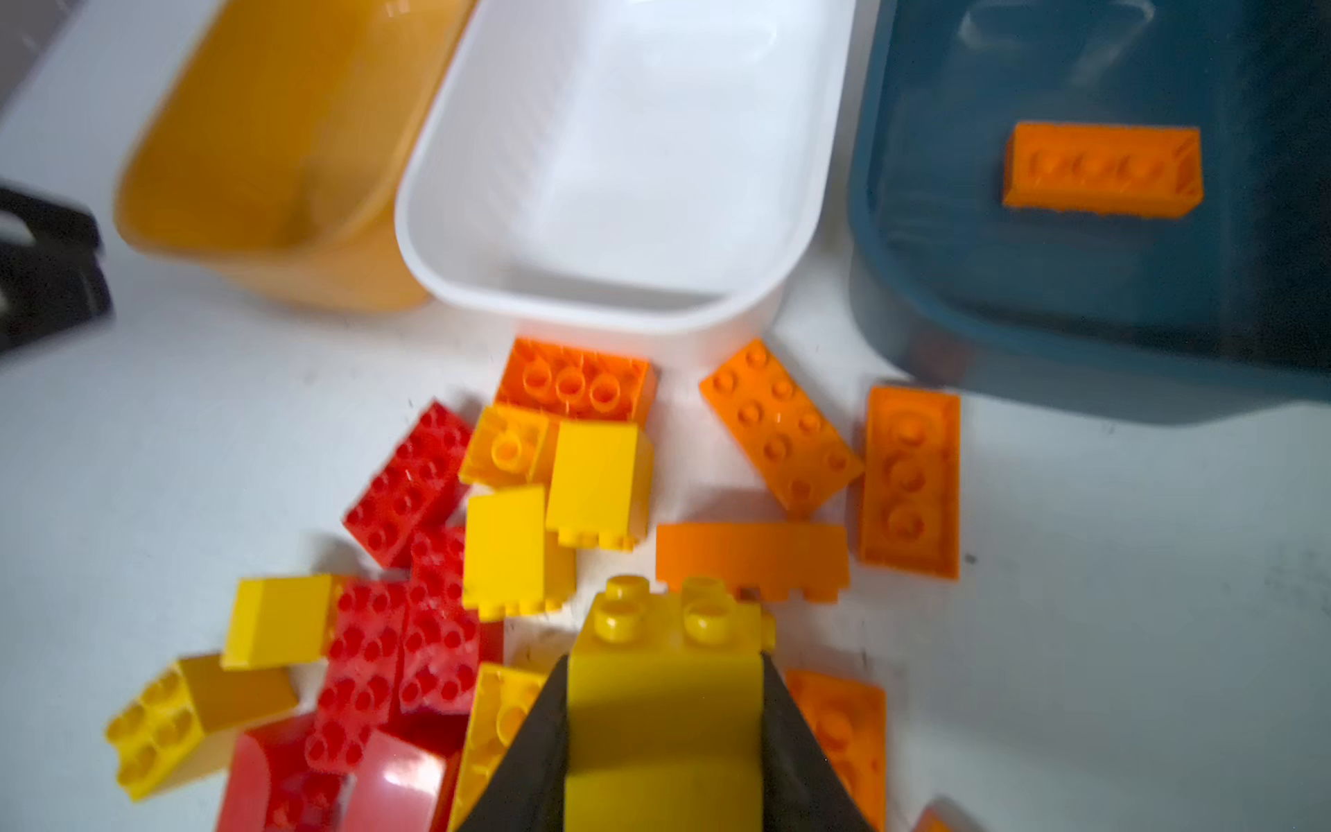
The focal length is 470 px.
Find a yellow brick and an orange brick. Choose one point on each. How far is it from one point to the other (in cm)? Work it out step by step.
Yellow brick: at (603, 455), depth ≈ 17.7 cm
Orange brick: at (1106, 168), depth ≈ 19.1 cm
Gap in the image plane ≈ 23.2 cm
Depth gap = 19.1 − 17.7 = 1.4 cm
Distance = √(gap in the image plane² + depth gap²) = √(23.2² + 1.4²) = 23.2 cm
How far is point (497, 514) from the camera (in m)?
0.177
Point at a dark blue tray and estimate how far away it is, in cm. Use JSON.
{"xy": [1069, 310], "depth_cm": 18.7}
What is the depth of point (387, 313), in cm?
25.6
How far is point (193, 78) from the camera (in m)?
0.245
